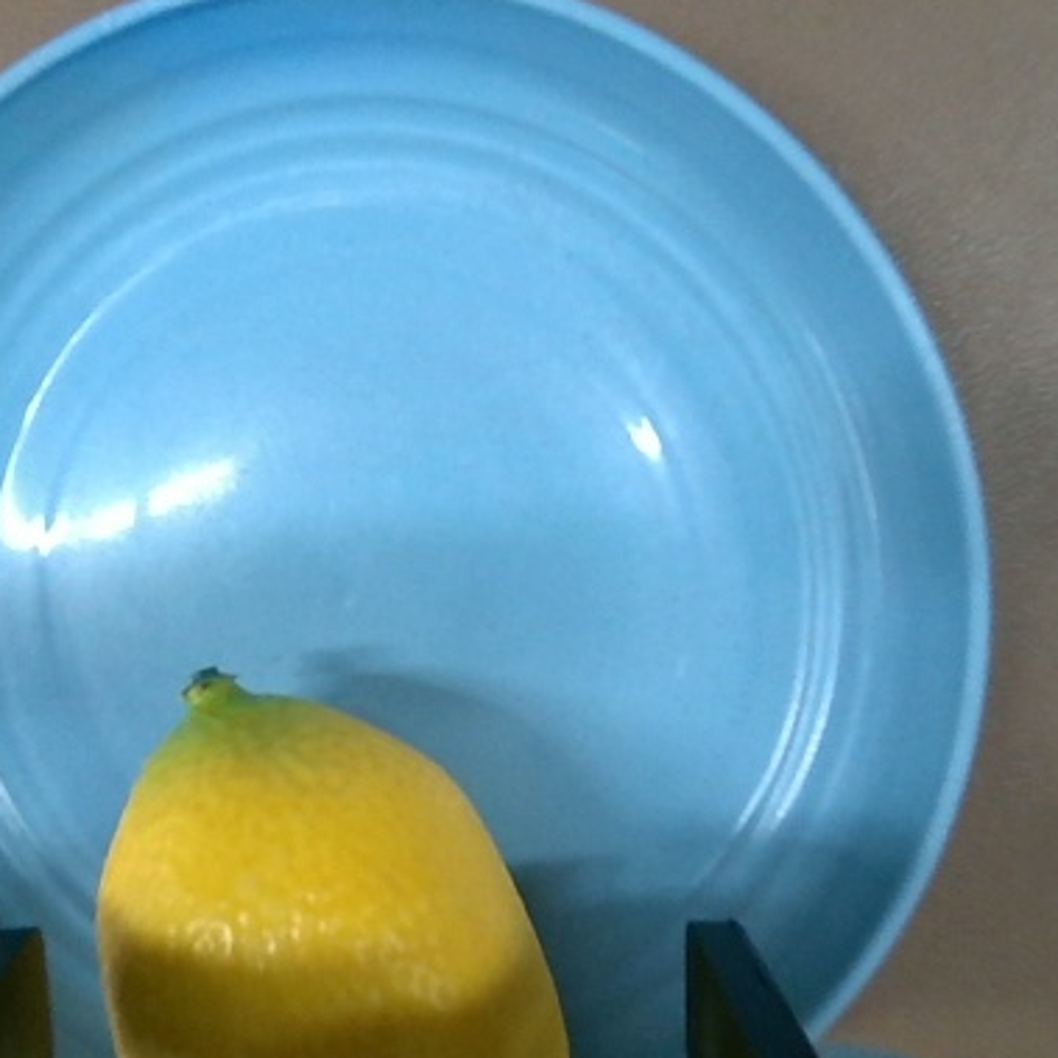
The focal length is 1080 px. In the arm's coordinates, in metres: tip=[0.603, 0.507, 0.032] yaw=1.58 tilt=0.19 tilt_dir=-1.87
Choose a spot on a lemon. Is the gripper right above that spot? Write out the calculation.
Lemon: at (333, 1003)
Where the gripper would land: (371, 939)
Error right in the picture ≈ 0.002 m
Error up in the picture ≈ 0.004 m
Picture right, in the arm's axes = (cos(yaw), sin(yaw)) = (cos(1.58), sin(1.58)) = (-0.009, 1.000)
Picture up, in the arm's axes = (-sin(yaw), cos(yaw)) = (-1.000, -0.009)
Move = error right * picture right + error up * picture up = 0.002 * (-0.009, 1.000) + 0.004 * (-1.000, -0.009) = (-0.004, 0.002) m
Goal = tip + move = (0.603, 0.507) + (-0.004, 0.002) = (0.599, 0.509) m
Length of the move = sqrt((-0.004)^2 + 0.002^2) = 0.004 m
Lined up (within 0.02 m)? 0.004 < 0.02, so yes
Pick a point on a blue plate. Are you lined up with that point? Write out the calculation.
Blue plate: at (364, 333)
Where the gripper would land: (371, 939)
Error right in the picture ≈ -0.005 m
Error up in the picture ≈ 0.095 m
Picture right, in the arm's axes = (cos(yaw), sin(yaw)) = (cos(1.58), sin(1.58)) = (-0.009, 1.000)
Picture up, in the arm's axes = (-sin(yaw), cos(yaw)) = (-1.000, -0.009)
Move = error right * picture right + error up * picture up = -0.005 * (-0.009, 1.000) + 0.095 * (-1.000, -0.009) = (-0.095, -0.006) m
Goal = tip + move = (0.603, 0.507) + (-0.095, -0.006) = (0.508, 0.501) m
Length of the move = sqrt((-0.095)^2 + (-0.006)^2) = 0.095 m
Lined up (within 0.02 m)? 0.095 >= 0.02, so no
